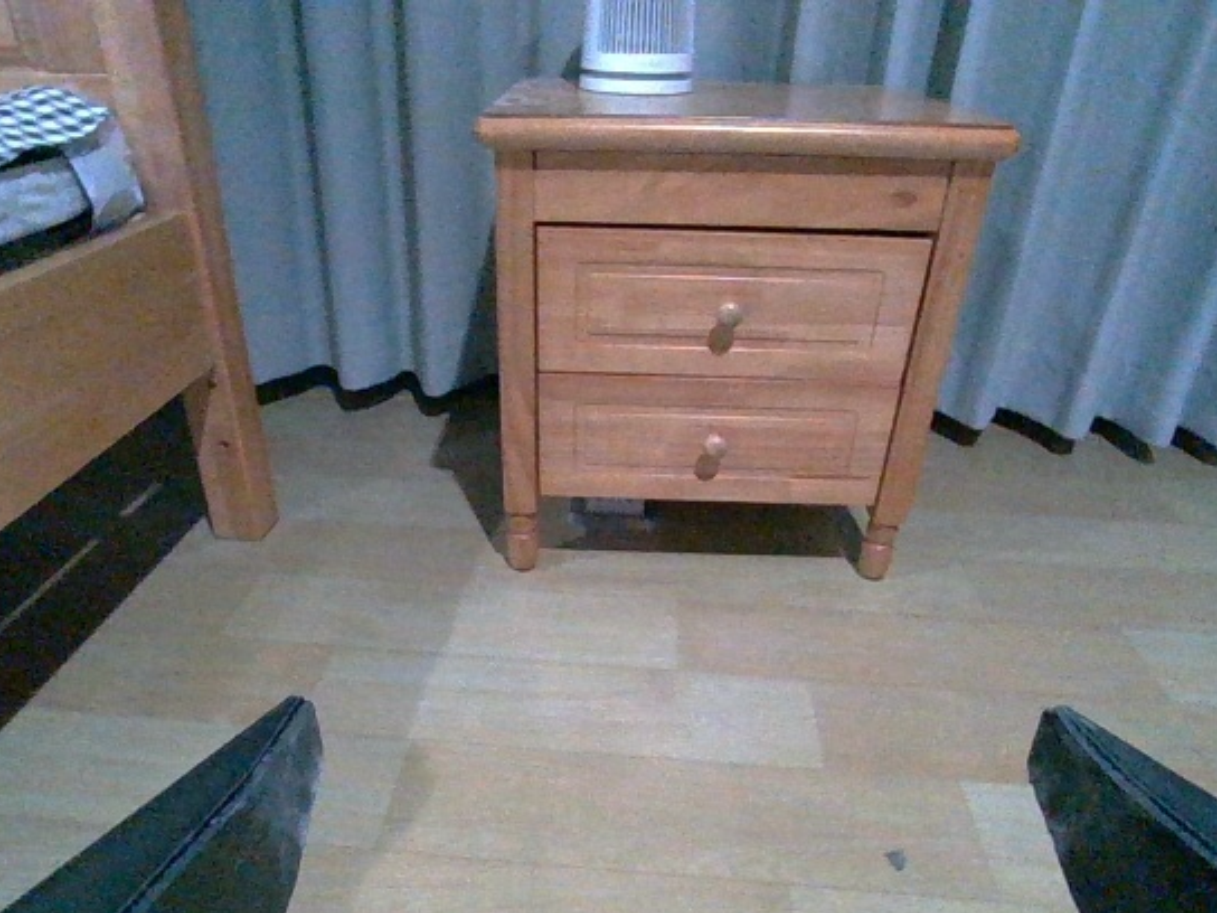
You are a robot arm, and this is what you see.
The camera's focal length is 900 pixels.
What's the range from the camera to the drawer at 634,300?
a) 2423 millimetres b) 860 millimetres c) 4066 millimetres d) 1443 millimetres
b
Okay, and how long is the drawer at 634,300?
a) 750 millimetres b) 1550 millimetres c) 362 millimetres
c
Any idea how wide the drawer at 634,300 is?
a) 137 millimetres b) 72 millimetres
a
distance from camera to the nightstand?
a) 839 millimetres b) 486 millimetres
a
